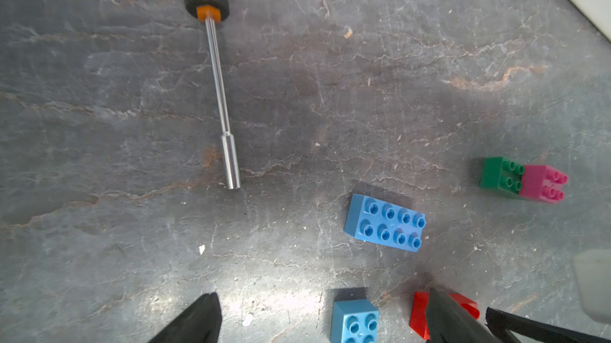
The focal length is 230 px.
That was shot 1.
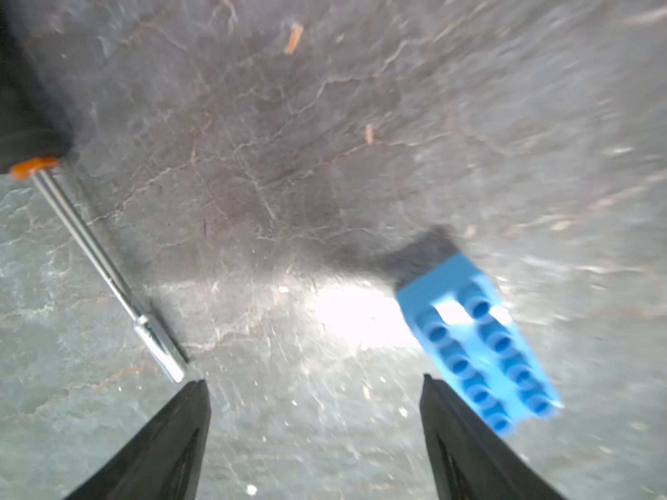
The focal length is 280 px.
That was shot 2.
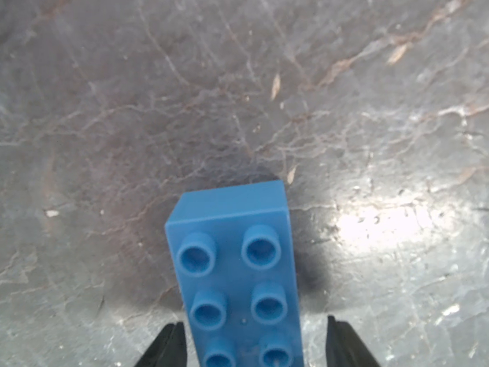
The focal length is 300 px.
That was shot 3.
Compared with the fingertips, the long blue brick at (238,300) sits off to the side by 0.3 cm left.
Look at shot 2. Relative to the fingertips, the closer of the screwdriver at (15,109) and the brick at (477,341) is the brick.
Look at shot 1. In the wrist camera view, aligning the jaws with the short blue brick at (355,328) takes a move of 2.7 cm right and 8.2 cm down.
